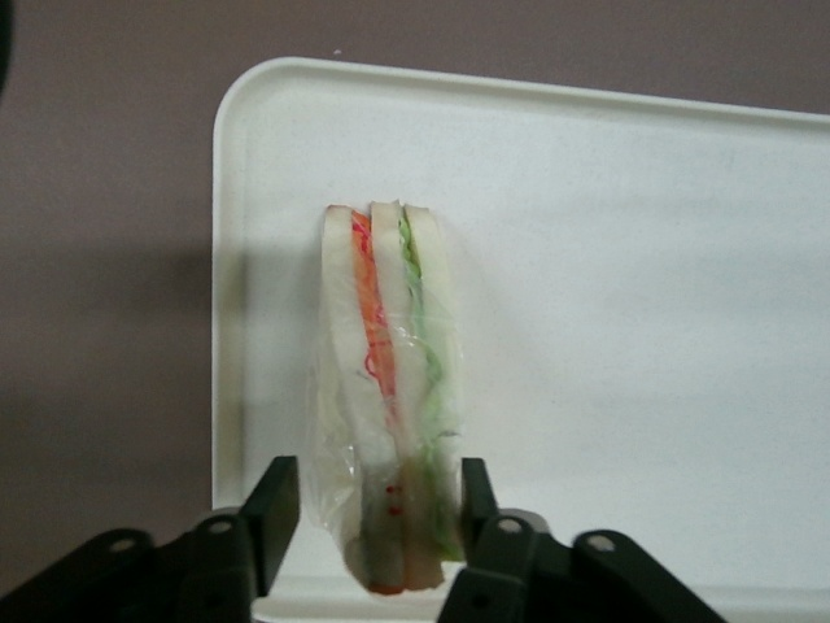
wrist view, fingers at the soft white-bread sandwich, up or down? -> Up.
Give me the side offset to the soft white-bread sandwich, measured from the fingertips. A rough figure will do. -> 3 mm to the right.
